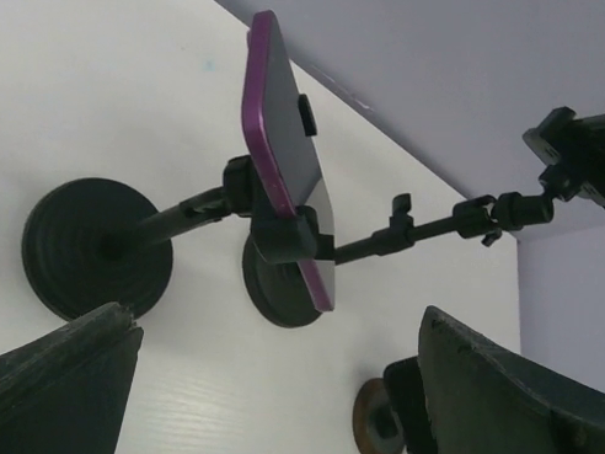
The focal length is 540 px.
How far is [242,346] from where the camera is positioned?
47.0 cm

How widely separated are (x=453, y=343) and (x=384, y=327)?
20.49 inches

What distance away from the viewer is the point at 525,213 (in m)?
0.351

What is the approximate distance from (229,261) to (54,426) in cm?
38.7

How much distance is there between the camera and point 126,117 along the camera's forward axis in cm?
44.1

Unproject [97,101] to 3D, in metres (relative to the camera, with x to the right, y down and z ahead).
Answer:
(-0.163, -0.099, 0.426)

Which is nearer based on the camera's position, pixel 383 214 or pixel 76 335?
pixel 76 335

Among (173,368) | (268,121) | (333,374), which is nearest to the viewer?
(268,121)

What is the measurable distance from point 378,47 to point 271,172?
450 millimetres

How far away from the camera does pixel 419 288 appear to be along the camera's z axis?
0.694 meters

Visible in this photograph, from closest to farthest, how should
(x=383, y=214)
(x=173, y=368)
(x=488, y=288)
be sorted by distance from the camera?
(x=173, y=368), (x=383, y=214), (x=488, y=288)

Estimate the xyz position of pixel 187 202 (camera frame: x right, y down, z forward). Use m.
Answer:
(-0.065, -0.013, 0.299)

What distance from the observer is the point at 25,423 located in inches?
3.39

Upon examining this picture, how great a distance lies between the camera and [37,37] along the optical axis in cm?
40.3

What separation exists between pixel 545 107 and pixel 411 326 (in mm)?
310

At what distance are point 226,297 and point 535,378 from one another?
15.66 inches

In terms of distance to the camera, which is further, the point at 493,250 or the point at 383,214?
the point at 493,250

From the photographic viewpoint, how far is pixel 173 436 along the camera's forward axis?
1.322 ft

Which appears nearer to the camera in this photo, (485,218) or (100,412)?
(100,412)

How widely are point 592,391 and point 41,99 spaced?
0.409 m

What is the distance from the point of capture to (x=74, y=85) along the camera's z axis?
415 mm

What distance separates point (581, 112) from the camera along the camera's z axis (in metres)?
0.649

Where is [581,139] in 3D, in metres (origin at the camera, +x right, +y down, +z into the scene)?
(0.174, -0.054, 0.338)
